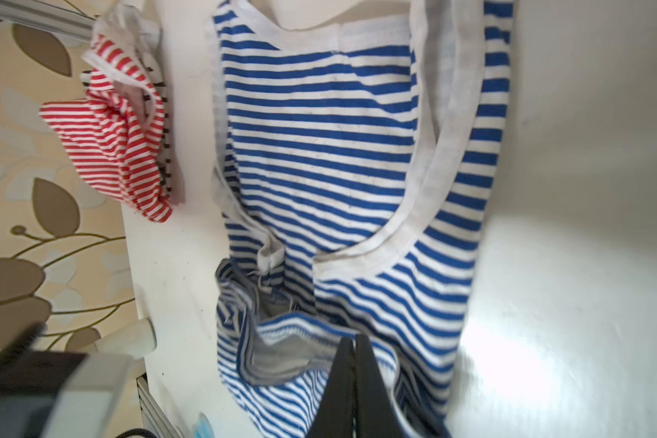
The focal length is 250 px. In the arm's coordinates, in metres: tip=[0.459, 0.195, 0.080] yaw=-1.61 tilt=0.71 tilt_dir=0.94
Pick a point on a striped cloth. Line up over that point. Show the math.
Striped cloth: at (330, 121)
Spot straight below the gripper: (407, 292)
Error right in the image ≈ -0.052 m
Error up in the image ≈ 0.093 m
Image right, in the arm's axes = (cos(yaw), sin(yaw)) = (cos(-1.61), sin(-1.61)) = (-0.039, -0.999)
Image up, in the arm's axes = (-sin(yaw), cos(yaw)) = (0.999, -0.039)
Move = error right × image right + error up × image up = -0.052 × (-0.039, -0.999) + 0.093 × (0.999, -0.039) = (0.095, 0.048) m
Goal = tip + move = (0.459, 0.195) + (0.095, 0.048) = (0.554, 0.243) m
Length of the move = √(0.095² + 0.048²) = 0.106 m
Lined up to begin with (within 0.02 m)? 0.106 ≥ 0.02, so no
